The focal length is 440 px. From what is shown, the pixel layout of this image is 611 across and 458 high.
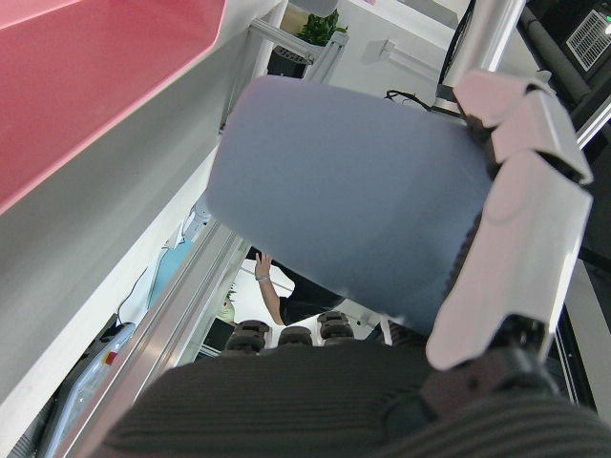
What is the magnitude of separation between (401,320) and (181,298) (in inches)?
12.30

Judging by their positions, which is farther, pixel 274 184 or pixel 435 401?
pixel 274 184

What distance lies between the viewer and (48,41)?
0.327 m

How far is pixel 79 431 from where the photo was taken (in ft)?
0.977

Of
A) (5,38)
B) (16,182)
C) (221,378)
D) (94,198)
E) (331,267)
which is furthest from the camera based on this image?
(94,198)

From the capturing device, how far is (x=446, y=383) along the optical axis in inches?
3.01

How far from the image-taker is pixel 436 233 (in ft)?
0.355

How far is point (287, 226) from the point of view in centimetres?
11.6

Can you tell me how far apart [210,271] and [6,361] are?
1.118ft

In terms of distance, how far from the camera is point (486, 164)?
0.314ft

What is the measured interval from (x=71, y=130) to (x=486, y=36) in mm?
673

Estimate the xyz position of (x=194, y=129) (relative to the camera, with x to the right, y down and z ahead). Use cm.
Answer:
(-24.1, -22.1, 94.9)

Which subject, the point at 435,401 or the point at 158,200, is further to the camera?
the point at 158,200

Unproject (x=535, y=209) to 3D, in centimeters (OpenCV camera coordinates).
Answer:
(4.0, -0.4, 7.8)

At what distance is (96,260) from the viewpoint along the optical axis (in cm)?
72.3

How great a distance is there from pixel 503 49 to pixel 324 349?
30.65 inches

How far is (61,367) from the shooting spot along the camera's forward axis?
78.7cm

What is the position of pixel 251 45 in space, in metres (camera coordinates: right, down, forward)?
(-0.137, -0.465, 1.099)

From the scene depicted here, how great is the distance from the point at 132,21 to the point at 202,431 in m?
0.416

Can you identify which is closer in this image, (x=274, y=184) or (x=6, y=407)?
(x=274, y=184)

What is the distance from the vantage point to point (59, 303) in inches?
25.65

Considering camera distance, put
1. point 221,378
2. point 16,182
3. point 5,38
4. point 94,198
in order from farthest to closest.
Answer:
point 94,198 > point 5,38 > point 16,182 > point 221,378

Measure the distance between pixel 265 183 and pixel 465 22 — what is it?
81.8cm
